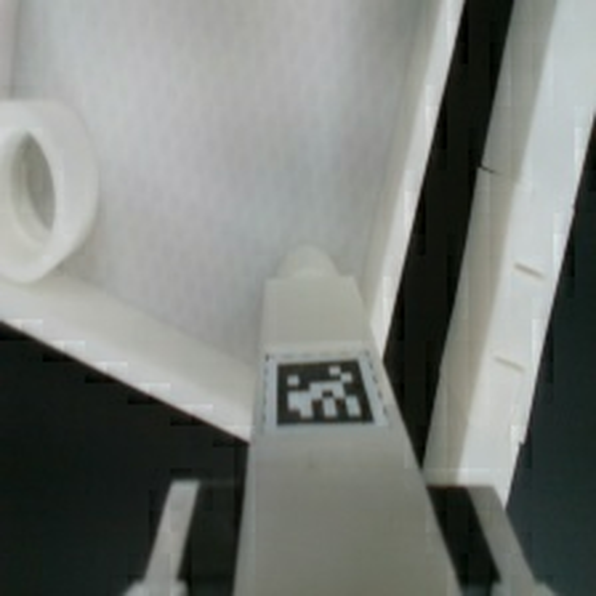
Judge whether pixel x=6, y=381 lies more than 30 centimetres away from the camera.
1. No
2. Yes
1
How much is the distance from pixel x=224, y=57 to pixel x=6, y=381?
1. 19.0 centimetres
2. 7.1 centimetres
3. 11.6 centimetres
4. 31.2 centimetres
3
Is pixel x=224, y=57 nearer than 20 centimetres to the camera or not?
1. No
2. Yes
2
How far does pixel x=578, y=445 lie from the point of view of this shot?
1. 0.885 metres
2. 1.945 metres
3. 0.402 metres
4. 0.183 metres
4
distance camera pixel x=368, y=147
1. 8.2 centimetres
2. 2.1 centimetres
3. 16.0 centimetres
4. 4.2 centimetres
3
